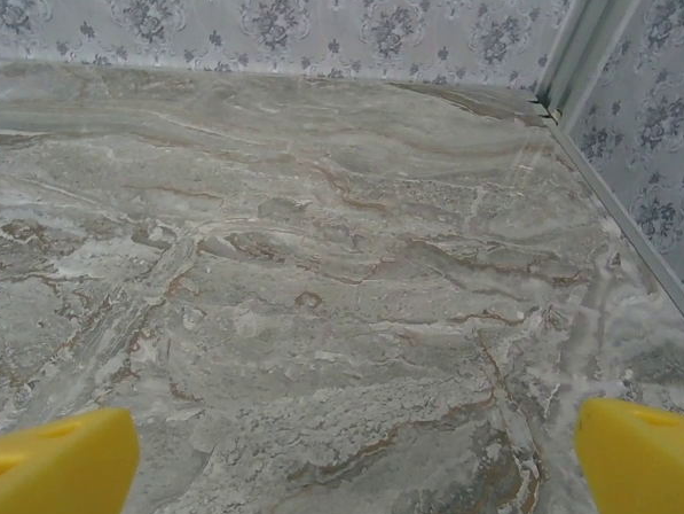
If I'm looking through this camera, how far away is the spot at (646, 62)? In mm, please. 393 mm, roughly.
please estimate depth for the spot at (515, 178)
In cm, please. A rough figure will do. Roughly 35 cm.
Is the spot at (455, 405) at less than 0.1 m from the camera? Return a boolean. false
